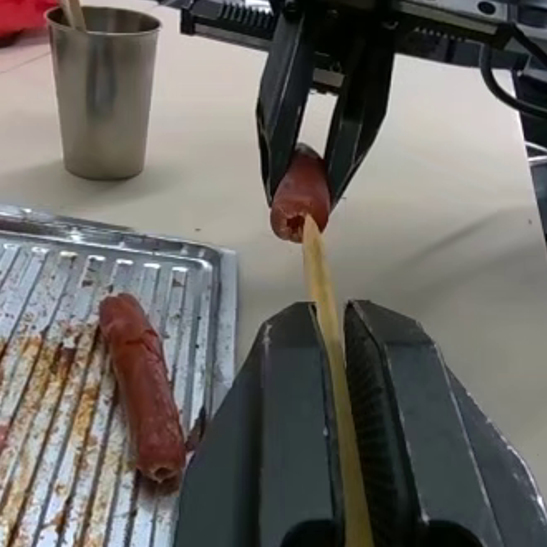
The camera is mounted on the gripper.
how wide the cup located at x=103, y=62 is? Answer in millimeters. 53 millimeters, roughly.
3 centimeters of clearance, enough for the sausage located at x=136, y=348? yes
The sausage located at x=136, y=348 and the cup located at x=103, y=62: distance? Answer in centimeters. approx 19.4 centimeters
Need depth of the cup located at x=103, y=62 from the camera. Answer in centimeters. It's about 35.8 centimeters away.
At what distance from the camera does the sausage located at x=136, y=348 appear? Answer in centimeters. It's 23.8 centimeters away.
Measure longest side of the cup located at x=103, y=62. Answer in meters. It measures roughly 0.105 meters.
